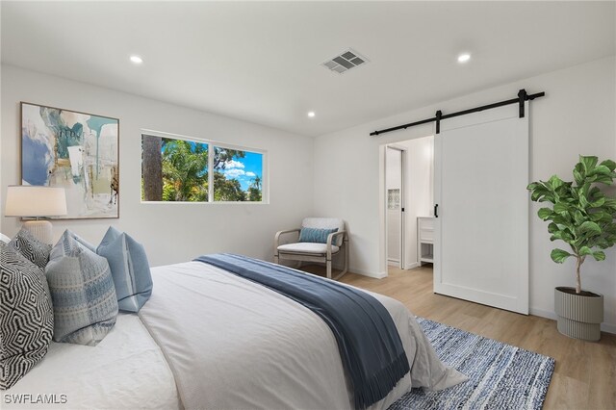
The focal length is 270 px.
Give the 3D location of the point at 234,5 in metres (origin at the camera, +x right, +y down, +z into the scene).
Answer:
(-0.47, -1.29, 1.73)

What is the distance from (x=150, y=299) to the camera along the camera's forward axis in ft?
4.84

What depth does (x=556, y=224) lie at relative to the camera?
2.40m

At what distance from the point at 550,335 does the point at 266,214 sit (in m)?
3.59

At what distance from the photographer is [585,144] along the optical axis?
8.12 ft

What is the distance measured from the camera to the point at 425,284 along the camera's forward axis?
387cm

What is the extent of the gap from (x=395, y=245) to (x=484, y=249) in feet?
6.41

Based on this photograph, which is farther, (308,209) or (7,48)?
(308,209)

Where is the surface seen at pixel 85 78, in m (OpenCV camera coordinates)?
(-2.23, -1.27, 2.69)

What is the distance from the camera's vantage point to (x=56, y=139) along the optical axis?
8.59 feet

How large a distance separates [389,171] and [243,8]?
3759 millimetres

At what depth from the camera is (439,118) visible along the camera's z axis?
3.36 m

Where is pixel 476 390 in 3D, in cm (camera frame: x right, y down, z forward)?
(104, 114, 165)

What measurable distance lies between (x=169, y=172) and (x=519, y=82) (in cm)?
418

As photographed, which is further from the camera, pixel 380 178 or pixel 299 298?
pixel 380 178

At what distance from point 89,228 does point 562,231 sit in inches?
177

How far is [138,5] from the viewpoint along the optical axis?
1.73 m

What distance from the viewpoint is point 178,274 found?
78.9 inches

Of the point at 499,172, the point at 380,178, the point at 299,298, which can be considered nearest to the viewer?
the point at 299,298

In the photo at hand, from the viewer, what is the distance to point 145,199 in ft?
10.8

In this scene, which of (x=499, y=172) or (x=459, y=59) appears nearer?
(x=459, y=59)

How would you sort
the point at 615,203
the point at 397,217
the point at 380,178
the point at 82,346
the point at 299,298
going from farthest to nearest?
the point at 397,217
the point at 380,178
the point at 615,203
the point at 299,298
the point at 82,346

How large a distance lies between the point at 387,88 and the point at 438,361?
8.59ft
